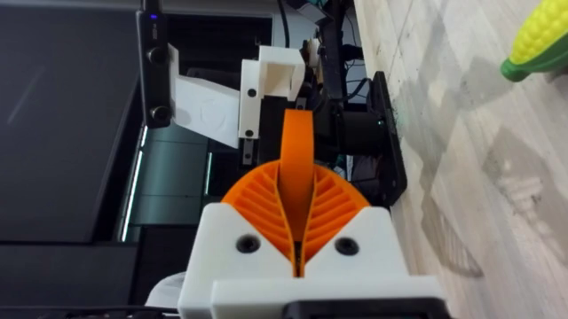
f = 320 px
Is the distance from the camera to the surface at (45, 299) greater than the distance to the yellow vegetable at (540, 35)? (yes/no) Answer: Yes.
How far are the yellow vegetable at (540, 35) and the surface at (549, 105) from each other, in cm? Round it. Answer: 5
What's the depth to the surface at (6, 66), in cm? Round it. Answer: 248
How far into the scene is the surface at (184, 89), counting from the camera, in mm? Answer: 357
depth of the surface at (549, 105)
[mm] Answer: 190
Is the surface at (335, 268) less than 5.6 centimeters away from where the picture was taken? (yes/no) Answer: No.
